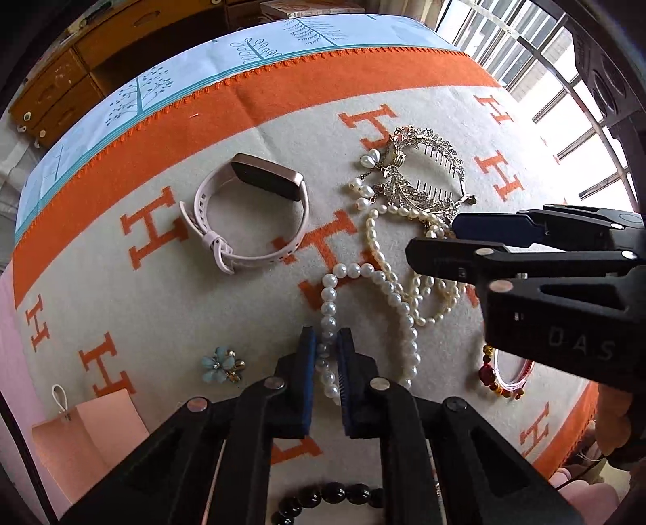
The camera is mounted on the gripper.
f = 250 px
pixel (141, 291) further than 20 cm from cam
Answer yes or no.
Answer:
No.
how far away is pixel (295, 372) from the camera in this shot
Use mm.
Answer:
84 mm.
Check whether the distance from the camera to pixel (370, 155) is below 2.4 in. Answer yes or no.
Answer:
No.
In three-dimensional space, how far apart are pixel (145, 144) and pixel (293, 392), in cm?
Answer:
20.3 cm.
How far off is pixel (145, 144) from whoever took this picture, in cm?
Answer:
14.0 cm.
